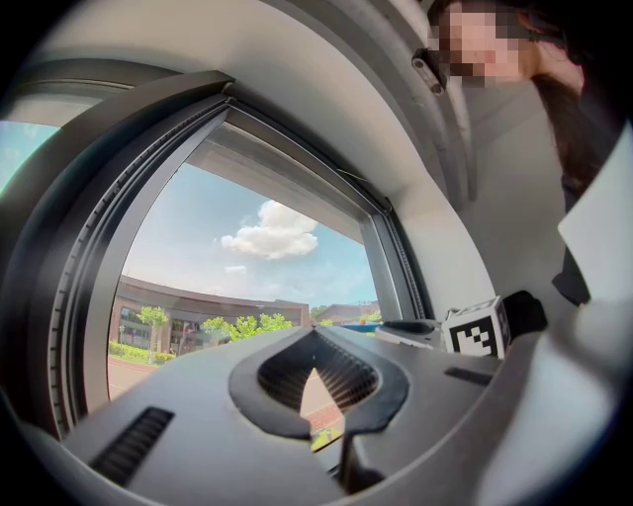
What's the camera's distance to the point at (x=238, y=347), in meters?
0.070 m
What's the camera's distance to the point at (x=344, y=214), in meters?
0.670 m
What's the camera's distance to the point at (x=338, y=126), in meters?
0.438 m
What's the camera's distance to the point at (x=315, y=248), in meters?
0.525 m
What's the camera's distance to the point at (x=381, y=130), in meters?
0.442 m
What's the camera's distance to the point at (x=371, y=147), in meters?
0.509 m
